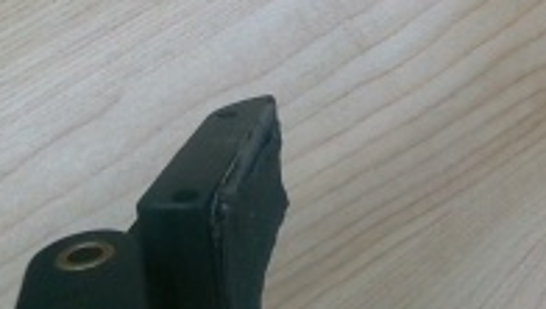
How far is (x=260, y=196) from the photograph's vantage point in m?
0.097

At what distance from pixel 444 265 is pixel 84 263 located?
11.9 centimetres

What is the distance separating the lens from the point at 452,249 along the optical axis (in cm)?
17.2

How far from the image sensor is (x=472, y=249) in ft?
0.562

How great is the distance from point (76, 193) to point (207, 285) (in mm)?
118

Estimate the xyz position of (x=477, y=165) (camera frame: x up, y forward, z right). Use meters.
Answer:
(-0.003, 0.176, 0.062)

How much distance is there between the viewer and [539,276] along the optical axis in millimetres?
167

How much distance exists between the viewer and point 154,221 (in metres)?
0.081

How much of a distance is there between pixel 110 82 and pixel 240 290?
12.5 cm

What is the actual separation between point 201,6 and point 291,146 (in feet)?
0.176

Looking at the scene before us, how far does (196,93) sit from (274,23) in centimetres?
3.3

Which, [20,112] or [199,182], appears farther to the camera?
[20,112]

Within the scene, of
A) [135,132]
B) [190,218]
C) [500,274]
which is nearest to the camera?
[190,218]

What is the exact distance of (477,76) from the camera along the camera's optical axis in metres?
0.182

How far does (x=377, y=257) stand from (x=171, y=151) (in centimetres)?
6.9

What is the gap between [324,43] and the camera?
19.1 cm

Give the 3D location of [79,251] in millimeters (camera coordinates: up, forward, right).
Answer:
(-12, 81, -23)

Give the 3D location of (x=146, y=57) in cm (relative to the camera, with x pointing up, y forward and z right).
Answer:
(3.0, 19.7, -3.7)

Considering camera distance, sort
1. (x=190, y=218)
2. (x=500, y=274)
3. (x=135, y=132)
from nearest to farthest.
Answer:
(x=190, y=218) < (x=500, y=274) < (x=135, y=132)

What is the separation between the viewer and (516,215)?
0.171 metres

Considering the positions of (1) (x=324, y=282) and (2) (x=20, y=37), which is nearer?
(1) (x=324, y=282)

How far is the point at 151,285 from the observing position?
8.1 cm

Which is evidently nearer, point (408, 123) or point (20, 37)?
point (408, 123)
